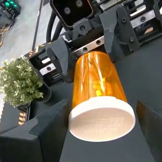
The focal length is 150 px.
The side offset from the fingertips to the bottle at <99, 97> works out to 0.4 cm to the left.
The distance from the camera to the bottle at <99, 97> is 8.9 cm.
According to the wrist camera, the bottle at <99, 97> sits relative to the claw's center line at 1.6 cm up.
